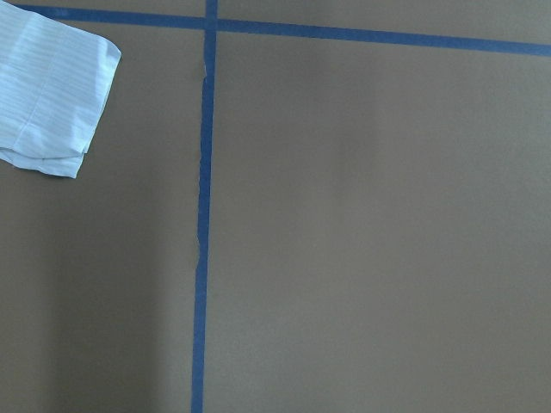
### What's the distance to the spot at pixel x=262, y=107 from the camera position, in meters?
Roughly 0.338m.

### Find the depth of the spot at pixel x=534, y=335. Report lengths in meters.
About 0.366m.

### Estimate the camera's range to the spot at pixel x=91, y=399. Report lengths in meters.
Looks like 0.330m.

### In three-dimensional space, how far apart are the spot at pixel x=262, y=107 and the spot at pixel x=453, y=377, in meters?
0.296m or so.

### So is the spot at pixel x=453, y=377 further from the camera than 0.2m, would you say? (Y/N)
Y.

